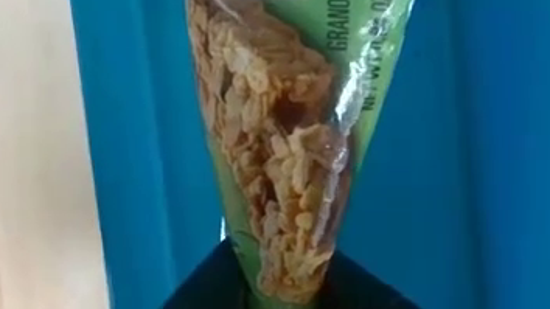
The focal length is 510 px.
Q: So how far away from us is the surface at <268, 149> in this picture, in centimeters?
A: 7.3 cm
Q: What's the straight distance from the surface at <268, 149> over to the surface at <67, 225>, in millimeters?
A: 118 mm
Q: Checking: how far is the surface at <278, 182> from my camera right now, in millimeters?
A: 75 mm
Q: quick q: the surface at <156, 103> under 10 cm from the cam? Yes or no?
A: no
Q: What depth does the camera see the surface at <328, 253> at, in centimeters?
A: 7.8 cm
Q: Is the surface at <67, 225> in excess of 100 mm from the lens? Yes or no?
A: yes
